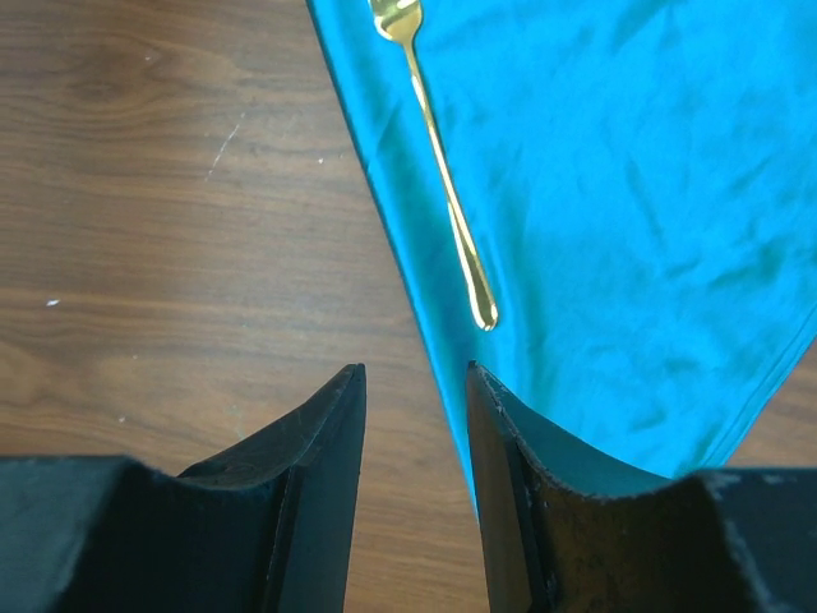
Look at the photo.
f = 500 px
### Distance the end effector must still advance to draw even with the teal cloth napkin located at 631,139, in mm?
139 millimeters

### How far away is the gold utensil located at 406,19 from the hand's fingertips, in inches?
7.7 inches

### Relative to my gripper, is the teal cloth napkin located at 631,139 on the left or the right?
Right

